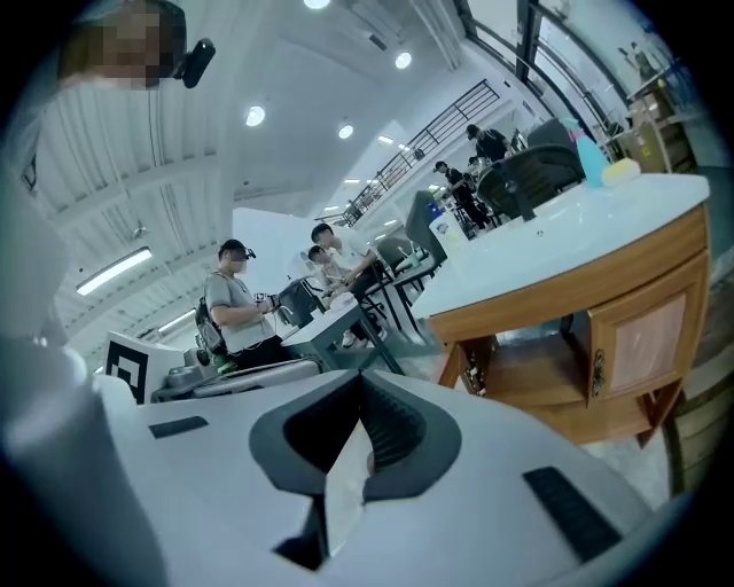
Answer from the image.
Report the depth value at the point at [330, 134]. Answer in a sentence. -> The z-distance from the camera to the point at [330, 134] is 4.55 m.
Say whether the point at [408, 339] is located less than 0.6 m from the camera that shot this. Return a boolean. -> false
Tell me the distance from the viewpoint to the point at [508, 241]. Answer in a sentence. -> Measured from the camera, the point at [508, 241] is 0.36 m away.
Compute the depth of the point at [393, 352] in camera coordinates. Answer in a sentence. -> The scene depth at the point at [393, 352] is 1.29 m.
